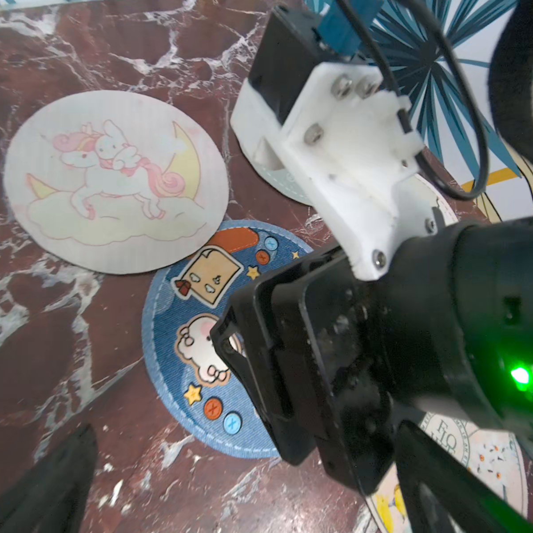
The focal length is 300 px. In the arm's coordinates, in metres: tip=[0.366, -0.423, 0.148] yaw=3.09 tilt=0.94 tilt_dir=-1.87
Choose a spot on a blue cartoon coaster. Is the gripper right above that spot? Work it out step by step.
Blue cartoon coaster: pixel (201, 393)
Where the gripper would land: (185, 421)
Offset right in the picture ~ 0.011 m
Offset up in the picture ~ 0.018 m
Picture right, in the arm's axes = (cos(yaw), sin(yaw)) = (cos(3.09), sin(3.09)) = (-0.999, 0.052)
Picture up, in the arm's axes = (-sin(yaw), cos(yaw)) = (-0.052, -0.999)
Move = offset right * picture right + offset up * picture up = 0.011 * (-0.999, 0.052) + 0.018 * (-0.052, -0.999) = (-0.012, -0.017) m
New position = tip + move = (0.366, -0.423) + (-0.012, -0.017) = (0.354, -0.440) m
Length of the move = sqrt((-0.012)**2 + (-0.017)**2) = 0.021 m
Lined up (within 0.02 m)? 0.021 >= 0.02, so no
